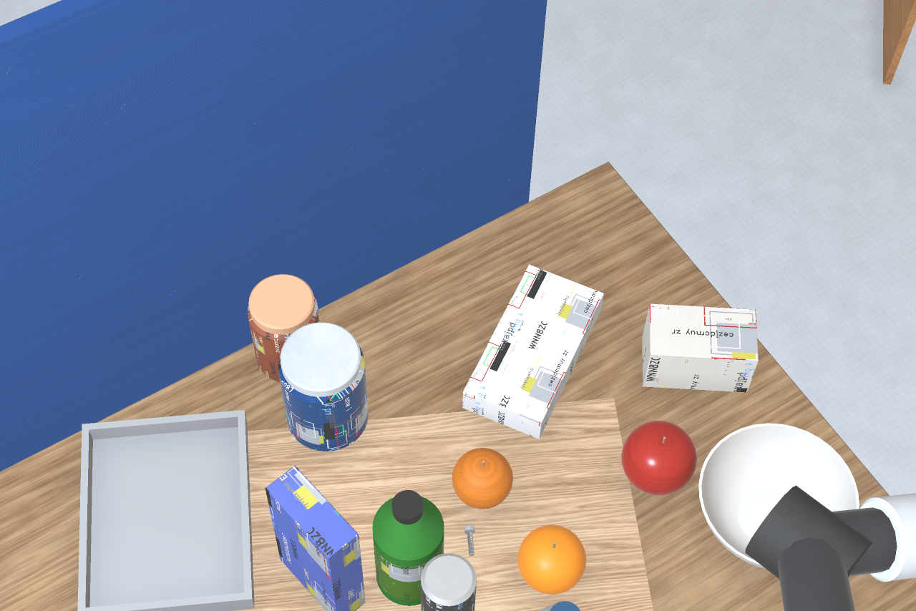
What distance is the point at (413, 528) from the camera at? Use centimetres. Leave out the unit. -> 148
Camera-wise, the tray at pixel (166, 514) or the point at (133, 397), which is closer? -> tray at pixel (166, 514)
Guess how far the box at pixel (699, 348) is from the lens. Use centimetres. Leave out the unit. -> 168
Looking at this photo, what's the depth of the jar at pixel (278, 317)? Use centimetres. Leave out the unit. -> 164
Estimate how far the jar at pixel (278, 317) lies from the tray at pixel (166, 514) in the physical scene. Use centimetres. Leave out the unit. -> 24
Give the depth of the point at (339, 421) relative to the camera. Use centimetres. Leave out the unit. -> 163
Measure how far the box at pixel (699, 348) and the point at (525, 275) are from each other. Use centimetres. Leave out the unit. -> 22
